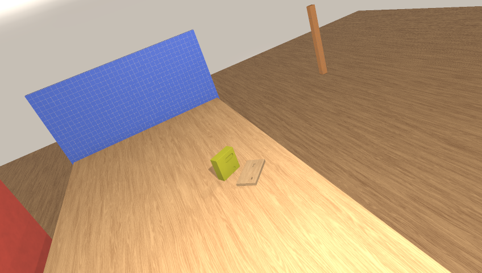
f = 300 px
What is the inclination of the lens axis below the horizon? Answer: About 27°.
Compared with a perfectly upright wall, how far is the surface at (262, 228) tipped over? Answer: About 90°.
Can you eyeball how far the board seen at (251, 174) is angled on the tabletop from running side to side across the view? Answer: About 72°.
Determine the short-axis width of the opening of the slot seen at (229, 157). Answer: About 20 millimetres.
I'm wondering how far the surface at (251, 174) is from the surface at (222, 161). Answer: About 119 millimetres.
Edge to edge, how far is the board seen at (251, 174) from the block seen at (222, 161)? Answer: About 27 millimetres.
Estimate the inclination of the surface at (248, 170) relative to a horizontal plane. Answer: About 0°.
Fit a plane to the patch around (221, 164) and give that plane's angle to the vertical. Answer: About 0°.
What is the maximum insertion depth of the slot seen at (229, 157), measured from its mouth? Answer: About 6 millimetres.
